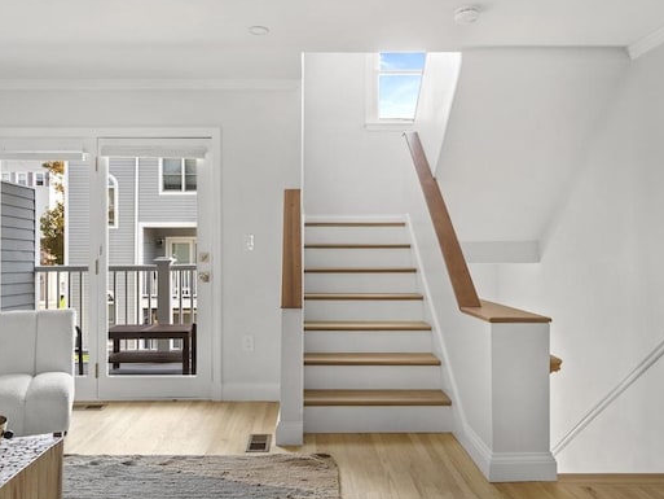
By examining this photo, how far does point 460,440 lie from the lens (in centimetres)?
361

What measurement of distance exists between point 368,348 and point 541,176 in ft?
6.48

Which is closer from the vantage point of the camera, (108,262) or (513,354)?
(513,354)

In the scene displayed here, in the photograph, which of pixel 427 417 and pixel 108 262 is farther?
pixel 108 262

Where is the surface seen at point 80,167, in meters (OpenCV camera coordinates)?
(-1.98, -0.64, 4.68)

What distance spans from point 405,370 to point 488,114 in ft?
6.28

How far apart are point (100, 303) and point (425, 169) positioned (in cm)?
275

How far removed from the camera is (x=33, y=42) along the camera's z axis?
3733 millimetres

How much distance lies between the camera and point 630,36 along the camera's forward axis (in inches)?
150

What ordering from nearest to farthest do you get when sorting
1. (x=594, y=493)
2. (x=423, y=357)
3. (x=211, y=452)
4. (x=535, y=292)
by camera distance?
(x=594, y=493), (x=211, y=452), (x=423, y=357), (x=535, y=292)

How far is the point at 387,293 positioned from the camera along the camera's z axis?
16.0 ft

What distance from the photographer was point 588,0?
127 inches

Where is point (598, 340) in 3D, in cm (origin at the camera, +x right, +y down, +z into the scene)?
(194, 66, 448)

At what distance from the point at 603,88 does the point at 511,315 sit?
2.05 metres

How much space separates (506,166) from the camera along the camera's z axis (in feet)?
15.7

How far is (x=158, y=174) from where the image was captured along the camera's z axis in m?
4.66

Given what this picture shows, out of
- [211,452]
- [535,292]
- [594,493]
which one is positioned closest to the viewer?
[594,493]

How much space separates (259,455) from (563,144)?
124 inches

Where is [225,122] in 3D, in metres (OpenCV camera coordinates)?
(-0.83, -0.99, 4.69)

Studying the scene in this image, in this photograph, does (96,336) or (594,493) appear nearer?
(594,493)

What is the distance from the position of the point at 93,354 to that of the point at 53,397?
1416mm

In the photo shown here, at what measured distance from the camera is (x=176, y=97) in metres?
4.66

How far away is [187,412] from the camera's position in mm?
4289
